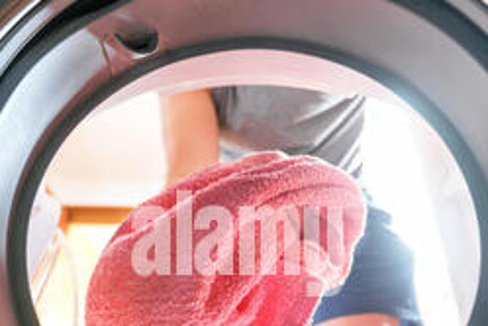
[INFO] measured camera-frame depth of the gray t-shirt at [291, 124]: 1.90 m
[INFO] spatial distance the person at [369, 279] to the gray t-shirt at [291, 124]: 0.45 m
